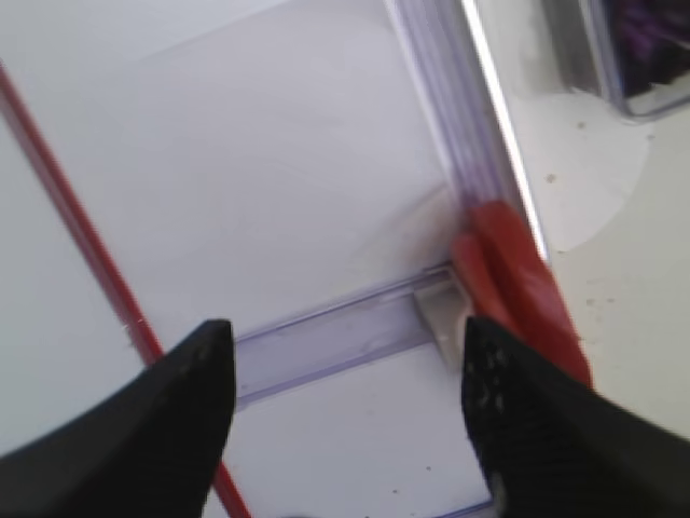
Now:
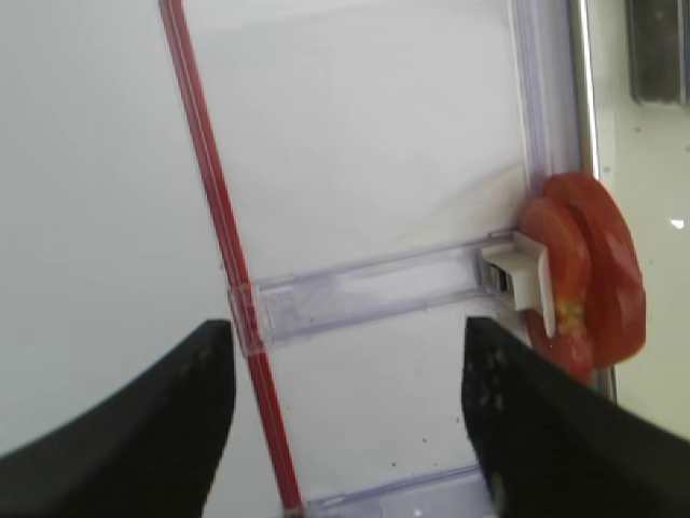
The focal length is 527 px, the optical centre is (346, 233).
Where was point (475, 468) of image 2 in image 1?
[459, 513]
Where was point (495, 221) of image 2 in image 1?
[427, 257]
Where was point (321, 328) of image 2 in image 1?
[255, 397]
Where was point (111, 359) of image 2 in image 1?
hidden
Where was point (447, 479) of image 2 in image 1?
out of view
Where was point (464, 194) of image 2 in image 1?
[384, 232]
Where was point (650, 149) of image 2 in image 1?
[603, 142]
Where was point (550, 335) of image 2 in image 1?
hidden
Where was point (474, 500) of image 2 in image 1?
out of view
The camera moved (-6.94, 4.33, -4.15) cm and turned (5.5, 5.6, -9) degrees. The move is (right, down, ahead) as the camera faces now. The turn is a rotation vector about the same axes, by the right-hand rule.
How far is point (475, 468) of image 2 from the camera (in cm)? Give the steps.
Match in image 1: (459, 513)
Lens distortion: small
With the camera's turn undone = (459, 513) rotated by (-5.5, -5.6, 9) degrees = (360, 589)
Parallax in y = 589 - 468 = 121 px
Pixels from centre = 589 - 233 = 356 px
Depth = (focal length × move down - pixels from centre × move ahead) / parallax = (527 × 4.33 - 356 × (-4.15)) / 121 = (2281.91 - (-1477.4)) / 121 = 3759.31 / 121 = 31.1 cm
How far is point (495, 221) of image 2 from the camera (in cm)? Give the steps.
Match in image 1: (427, 257)
Lens distortion: small
With the camera's turn undone = (427, 257) rotated by (-5.5, -5.6, 9) degrees = (367, 316)
Parallax in x = 367 - 495 = -128 px
Pixels from centre = 367 - 346 = 21 px
Depth = (focal length × move right - pixels from centre × move ahead) / parallax = (527 × (-6.94) - 21 × (-4.15)) / (-128) = (-3657.38 - (-87.15)) / (-128) = -3570.23 / (-128) = 27.9 cm
